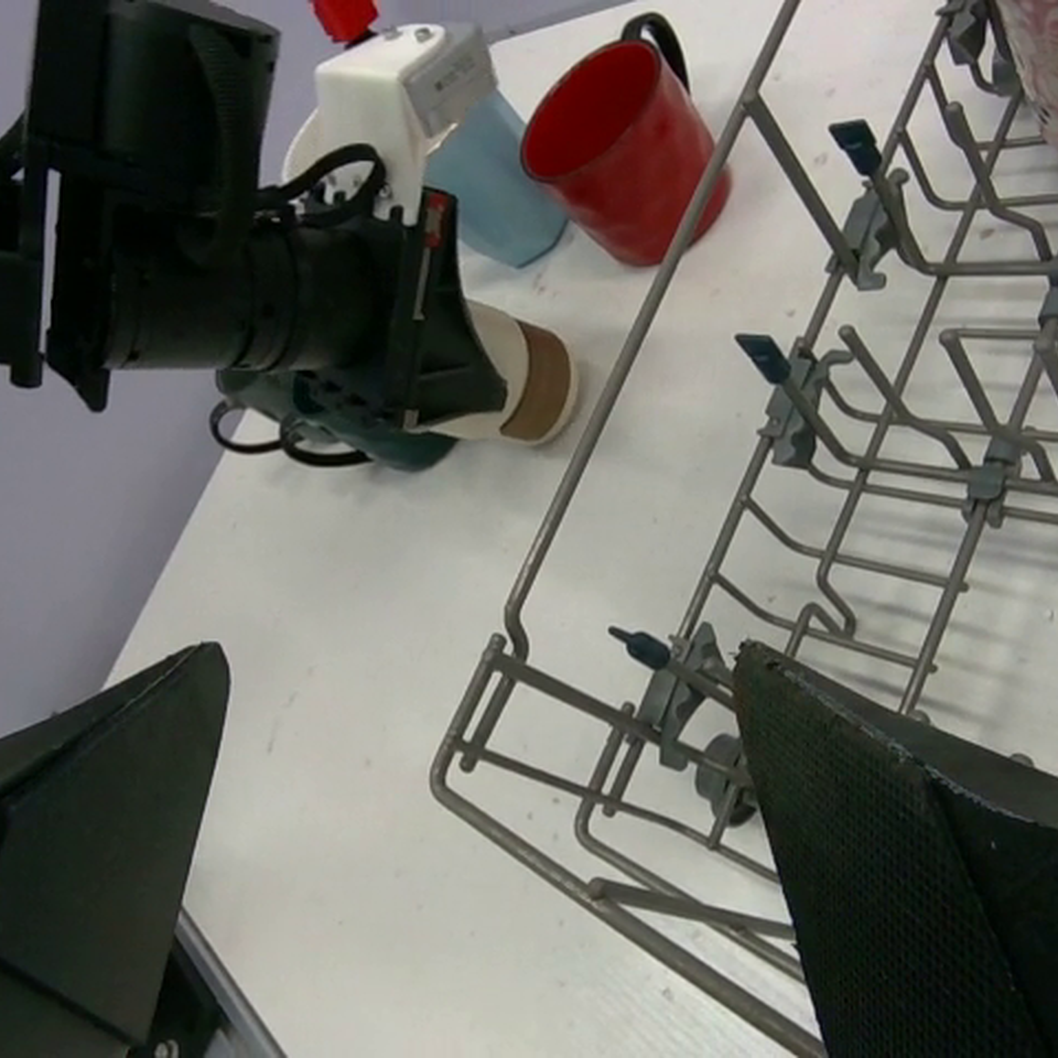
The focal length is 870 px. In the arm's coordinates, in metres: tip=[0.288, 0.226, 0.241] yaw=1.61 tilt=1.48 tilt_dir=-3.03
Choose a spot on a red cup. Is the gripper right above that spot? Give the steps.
Red cup: at (624, 148)
Where the gripper would land: (911, 868)
Offset right in the picture ~ -0.021 m
Offset up in the picture ~ 0.328 m
Picture right, in the arm's axes = (cos(yaw), sin(yaw)) = (cos(1.61), sin(1.61)) = (-0.039, 0.999)
Picture up, in the arm's axes = (-sin(yaw), cos(yaw)) = (-0.999, -0.039)
Move = offset right * picture right + offset up * picture up = -0.021 * (-0.039, 0.999) + 0.328 * (-0.999, -0.039) = (-0.327, -0.034) m
Target = tip + move = (0.288, 0.226) + (-0.327, -0.034) = (-0.039, 0.192) m
Length of the move = sqrt((-0.327)**2 + (-0.034)**2) = 0.329 m
Lined up (within 0.02 m)? 0.329 >= 0.02, so no
